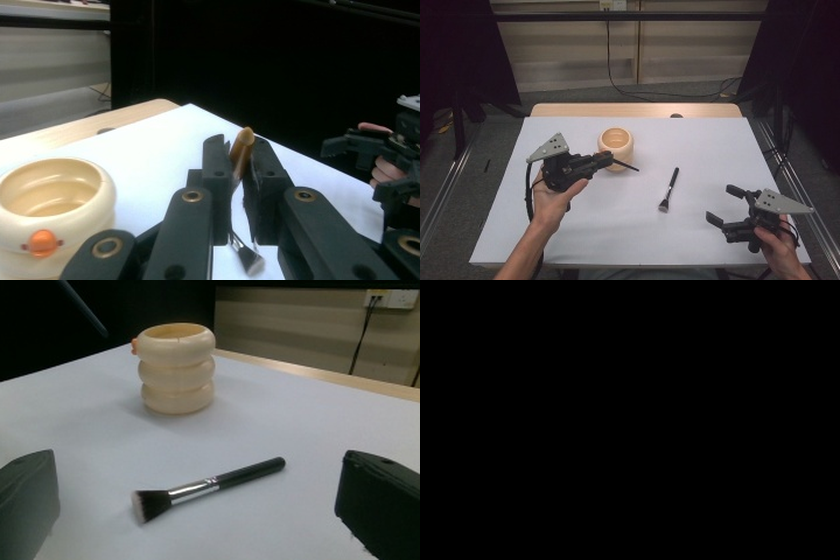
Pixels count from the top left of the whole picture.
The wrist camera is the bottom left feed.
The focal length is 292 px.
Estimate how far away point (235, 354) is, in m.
0.639
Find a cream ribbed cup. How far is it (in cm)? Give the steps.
Position in the image: (175, 366)
Endpoints: (138, 368), (213, 368)
Apparent size = 213 − 138 = 75 px
Physical size ≈ 9.6 cm
Distance from the camera = focal length × physical size / apparent size = 292 × 9.6 / 75 = 37.4 cm
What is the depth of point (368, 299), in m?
1.180
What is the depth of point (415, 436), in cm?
30.4
